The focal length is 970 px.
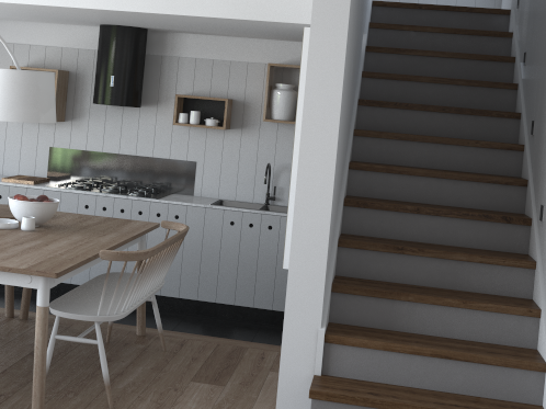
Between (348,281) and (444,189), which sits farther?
(444,189)

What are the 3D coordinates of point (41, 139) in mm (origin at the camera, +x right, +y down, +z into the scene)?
(-2072, -572, 8530)

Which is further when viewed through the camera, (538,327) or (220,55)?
(220,55)

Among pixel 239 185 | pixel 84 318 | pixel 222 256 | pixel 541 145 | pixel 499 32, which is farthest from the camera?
pixel 239 185

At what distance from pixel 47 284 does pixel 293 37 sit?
3784 mm

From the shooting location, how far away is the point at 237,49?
8.26 metres

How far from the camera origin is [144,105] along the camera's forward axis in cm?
839

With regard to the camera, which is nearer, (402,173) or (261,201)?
(402,173)

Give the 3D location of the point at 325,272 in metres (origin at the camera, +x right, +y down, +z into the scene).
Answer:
(0.24, 0.31, 4.62)

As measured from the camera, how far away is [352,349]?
15.3 feet

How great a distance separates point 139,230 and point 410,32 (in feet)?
7.98

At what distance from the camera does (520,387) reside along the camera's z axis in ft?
15.1

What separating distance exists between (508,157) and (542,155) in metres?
0.58

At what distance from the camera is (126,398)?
5.22m

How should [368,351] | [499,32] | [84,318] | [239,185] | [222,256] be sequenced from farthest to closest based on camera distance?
[239,185]
[222,256]
[499,32]
[84,318]
[368,351]

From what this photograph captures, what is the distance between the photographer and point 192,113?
26.6ft

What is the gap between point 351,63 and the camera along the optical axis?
5186mm

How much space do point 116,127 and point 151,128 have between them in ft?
1.04

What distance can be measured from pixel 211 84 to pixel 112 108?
0.91 m

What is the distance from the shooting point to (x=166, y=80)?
27.4 feet

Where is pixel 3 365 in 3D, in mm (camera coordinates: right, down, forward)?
(-1529, 915, 5541)

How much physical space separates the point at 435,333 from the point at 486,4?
3938 mm

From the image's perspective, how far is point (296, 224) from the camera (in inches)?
182
